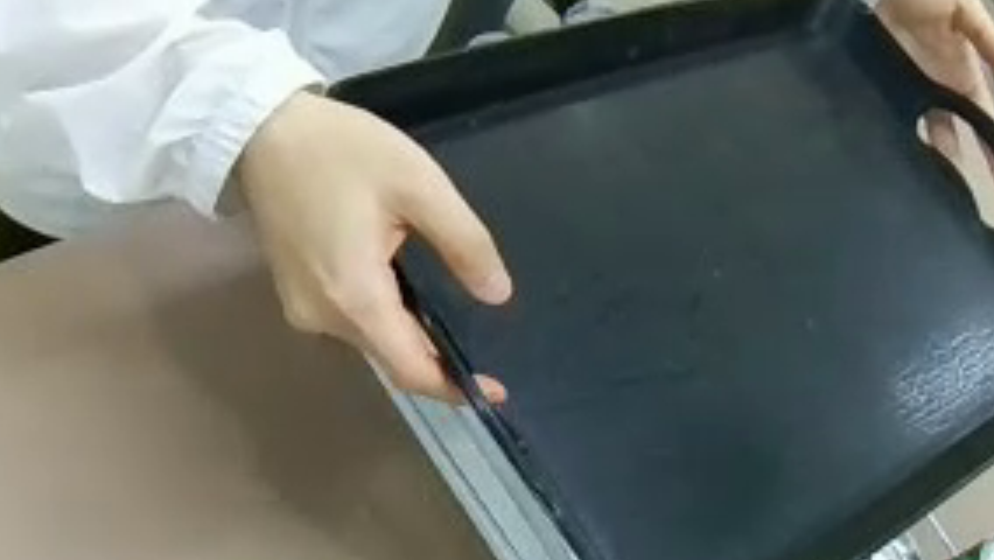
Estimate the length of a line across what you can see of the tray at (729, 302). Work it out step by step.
True size ~ 29.8 cm
Opposite edges: (567, 30), (912, 523)
Apparent size = sqrt((912 - 567)**2 + (523 - 30)**2) = 602 px
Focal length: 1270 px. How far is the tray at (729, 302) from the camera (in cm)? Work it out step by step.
Distance = focal length * true size / apparent size = 1270 * 29.8 / 602 = 62.9 cm
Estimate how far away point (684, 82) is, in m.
0.665
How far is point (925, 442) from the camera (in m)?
0.618
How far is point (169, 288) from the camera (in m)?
0.698
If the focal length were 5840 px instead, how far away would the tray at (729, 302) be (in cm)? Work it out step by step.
Distance = focal length * true size / apparent size = 5840 * 29.8 / 602 = 289.1 cm
